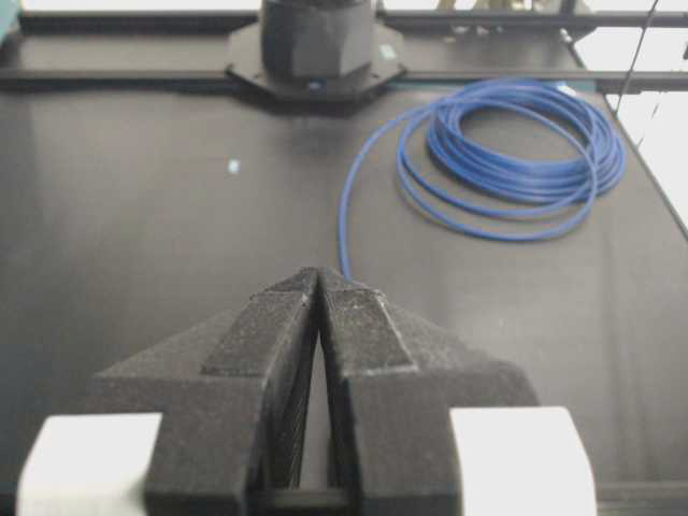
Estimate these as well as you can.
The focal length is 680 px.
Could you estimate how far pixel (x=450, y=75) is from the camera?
Pixel (x=450, y=75) sits 67.5 centimetres from the camera.
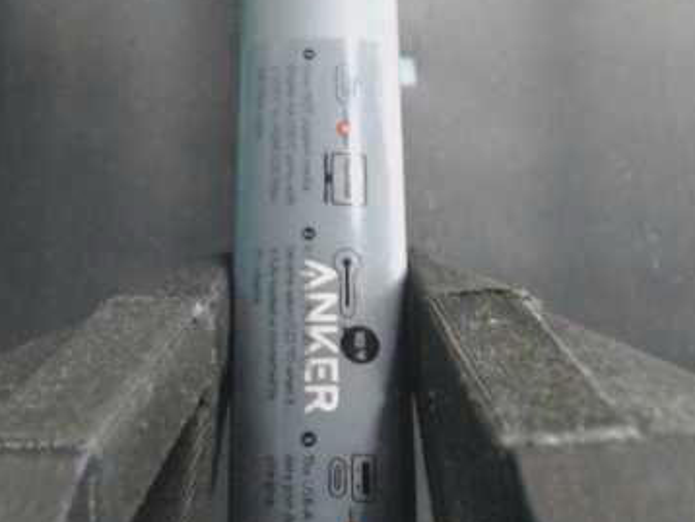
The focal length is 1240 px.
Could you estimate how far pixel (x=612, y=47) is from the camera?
Pixel (x=612, y=47) sits 29.0 centimetres from the camera.
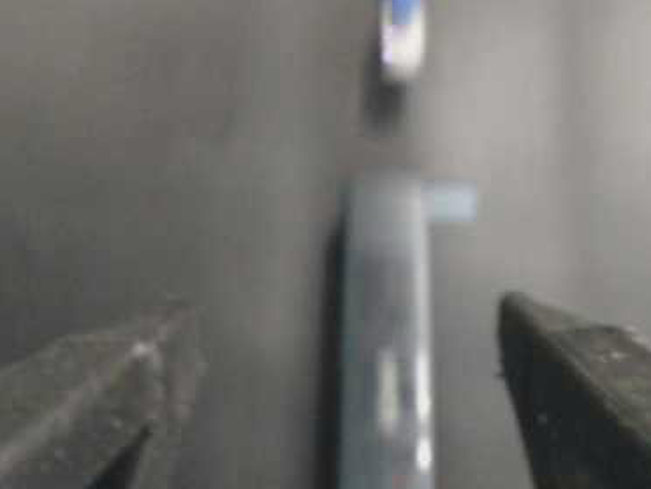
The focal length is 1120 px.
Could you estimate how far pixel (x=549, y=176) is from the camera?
Pixel (x=549, y=176) sits 36.6 centimetres from the camera.
